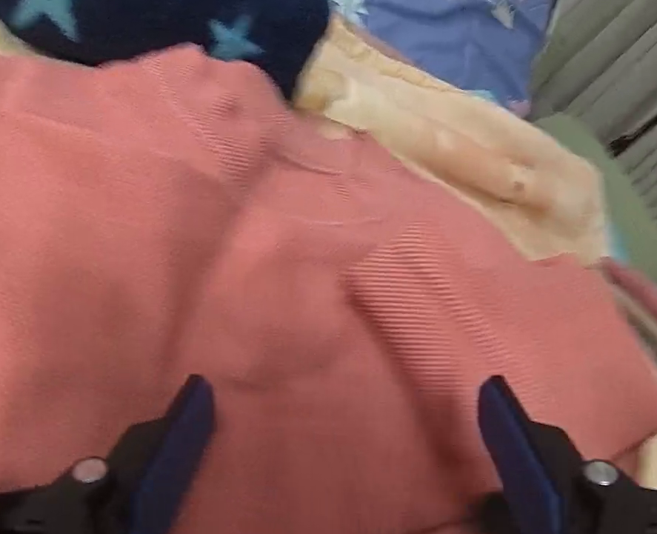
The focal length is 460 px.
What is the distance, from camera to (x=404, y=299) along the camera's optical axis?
0.574 ft

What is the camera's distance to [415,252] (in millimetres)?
197

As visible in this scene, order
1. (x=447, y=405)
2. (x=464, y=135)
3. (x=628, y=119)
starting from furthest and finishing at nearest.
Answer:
(x=628, y=119) > (x=464, y=135) > (x=447, y=405)

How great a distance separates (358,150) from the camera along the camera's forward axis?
248 millimetres

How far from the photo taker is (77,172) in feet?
0.428

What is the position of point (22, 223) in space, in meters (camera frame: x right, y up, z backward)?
(-0.090, 0.012, -0.111)

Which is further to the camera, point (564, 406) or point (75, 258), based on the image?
point (564, 406)

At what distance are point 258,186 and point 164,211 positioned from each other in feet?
0.159

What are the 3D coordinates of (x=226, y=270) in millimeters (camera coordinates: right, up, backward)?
(-34, -1, -147)

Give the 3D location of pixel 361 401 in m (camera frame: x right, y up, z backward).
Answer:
(0.011, -0.046, -0.150)

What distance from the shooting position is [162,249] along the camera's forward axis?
0.445ft

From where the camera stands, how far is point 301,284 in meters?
0.164

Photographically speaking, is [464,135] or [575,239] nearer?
[464,135]

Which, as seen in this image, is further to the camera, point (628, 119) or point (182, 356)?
point (628, 119)

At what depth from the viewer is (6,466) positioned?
0.249 ft

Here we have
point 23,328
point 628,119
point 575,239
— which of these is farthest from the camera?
point 628,119

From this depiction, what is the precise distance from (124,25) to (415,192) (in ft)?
0.599

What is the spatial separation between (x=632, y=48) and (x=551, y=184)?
3.042ft

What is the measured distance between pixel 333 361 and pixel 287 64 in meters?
0.142

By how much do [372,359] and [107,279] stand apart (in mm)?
96

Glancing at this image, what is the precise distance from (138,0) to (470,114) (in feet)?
1.582

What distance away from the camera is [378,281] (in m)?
0.179

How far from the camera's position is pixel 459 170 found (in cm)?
46.7
